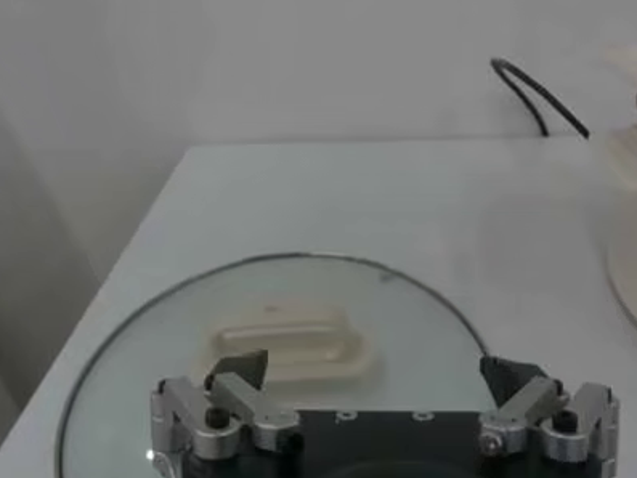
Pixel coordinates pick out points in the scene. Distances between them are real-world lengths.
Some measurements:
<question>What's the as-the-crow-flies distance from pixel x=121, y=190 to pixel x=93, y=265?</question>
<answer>14.2 cm</answer>
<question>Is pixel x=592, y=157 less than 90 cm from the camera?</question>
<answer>Yes</answer>
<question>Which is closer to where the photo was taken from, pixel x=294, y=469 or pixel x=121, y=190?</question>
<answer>Pixel x=294, y=469</answer>
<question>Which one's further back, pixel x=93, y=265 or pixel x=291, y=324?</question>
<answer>Pixel x=93, y=265</answer>
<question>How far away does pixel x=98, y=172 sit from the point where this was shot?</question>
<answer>70.1 cm</answer>
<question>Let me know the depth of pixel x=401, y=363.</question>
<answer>36.0 cm</answer>
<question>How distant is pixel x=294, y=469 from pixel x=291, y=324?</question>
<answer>17.7 cm</answer>
